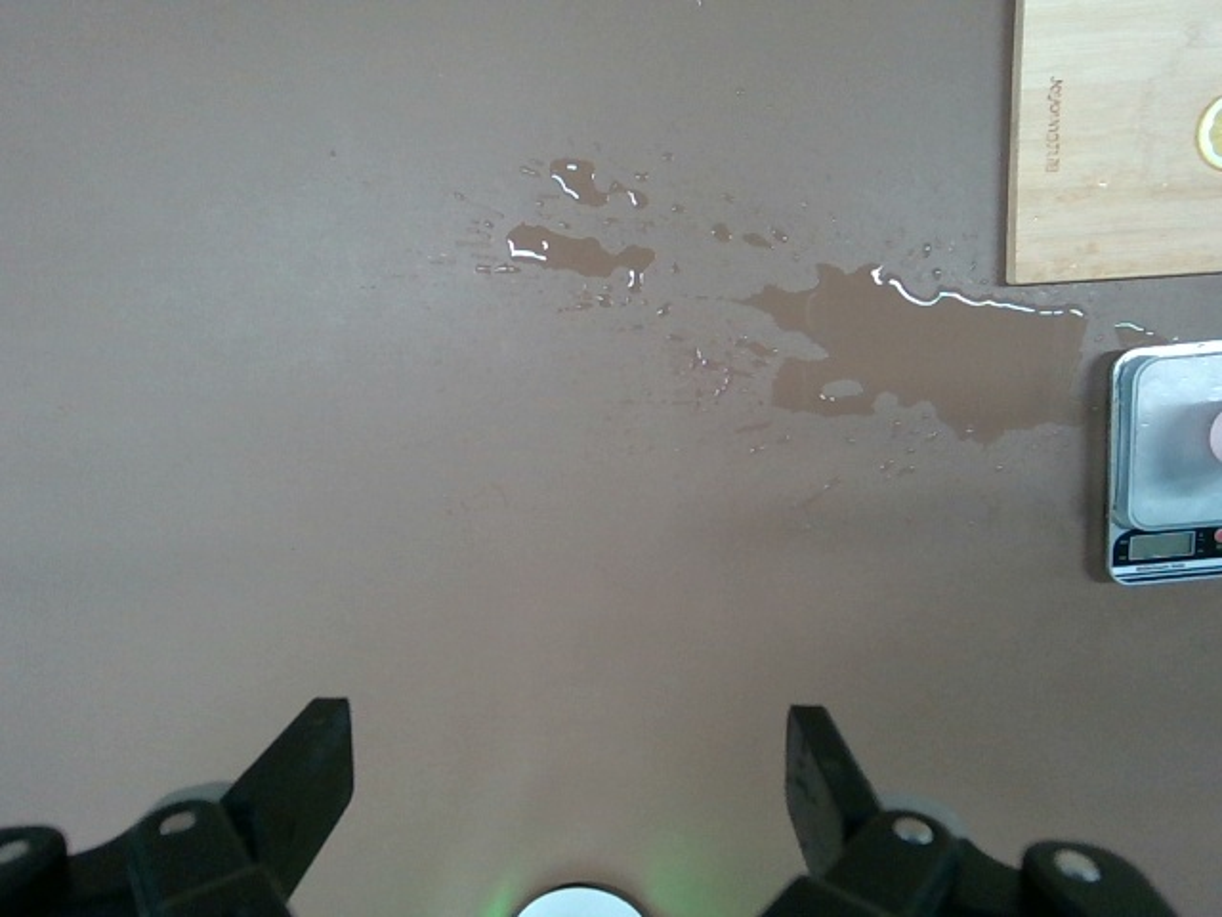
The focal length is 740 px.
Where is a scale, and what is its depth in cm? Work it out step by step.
Pixel: (1154, 449)
Edge pixels: (1163, 346), (1163, 581)
Size in pixels = 581 - 346 = 235 px
True size ≈ 20.4 cm
Distance = focal length × true size / size in pixels = 740 × 20.4 / 235 = 64.2 cm
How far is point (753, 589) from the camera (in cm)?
66.4
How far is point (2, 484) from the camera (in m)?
0.651
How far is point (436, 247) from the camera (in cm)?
61.0
